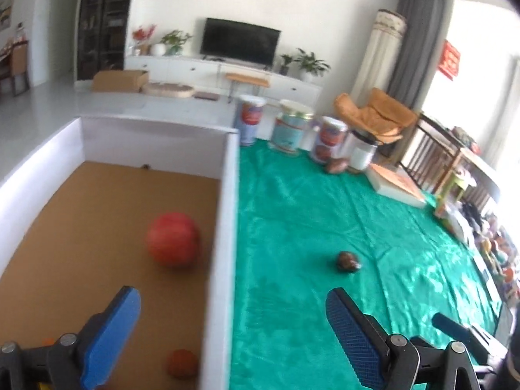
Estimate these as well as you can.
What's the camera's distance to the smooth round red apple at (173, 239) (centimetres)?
The depth is 26.2 centimetres.
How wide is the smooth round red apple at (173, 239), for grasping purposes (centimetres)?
Something like 6.3 centimetres.
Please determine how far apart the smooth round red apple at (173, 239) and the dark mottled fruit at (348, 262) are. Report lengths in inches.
About 10.0 inches apart.
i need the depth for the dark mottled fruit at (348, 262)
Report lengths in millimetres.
That's 330 millimetres.
